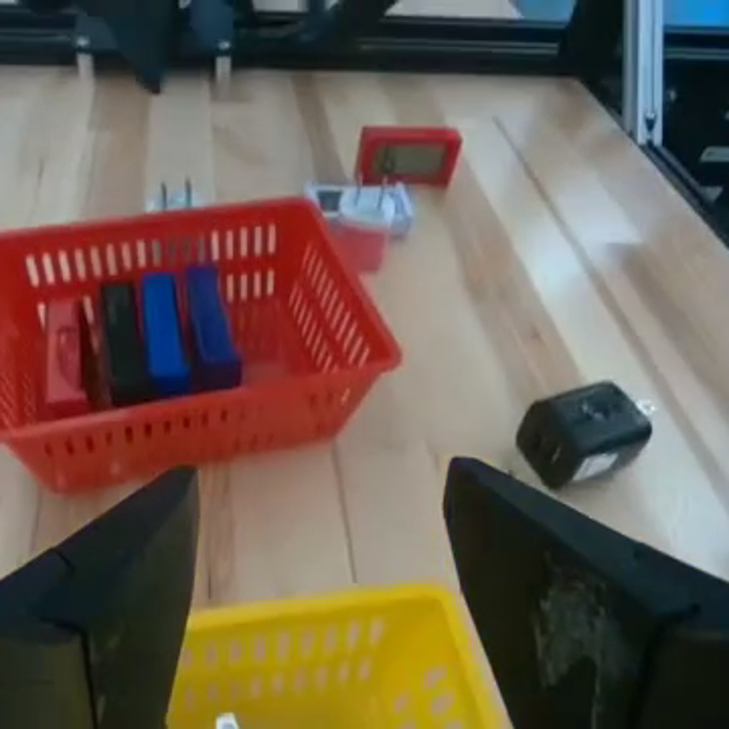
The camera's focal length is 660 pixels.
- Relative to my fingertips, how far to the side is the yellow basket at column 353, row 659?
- Right: 0.6 in.
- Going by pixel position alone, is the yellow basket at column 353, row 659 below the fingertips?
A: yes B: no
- A: yes
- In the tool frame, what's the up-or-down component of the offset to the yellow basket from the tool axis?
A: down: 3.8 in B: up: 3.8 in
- A: down: 3.8 in
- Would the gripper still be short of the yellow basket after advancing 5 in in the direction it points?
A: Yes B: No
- B: No
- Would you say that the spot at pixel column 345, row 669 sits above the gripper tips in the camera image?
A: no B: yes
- A: no
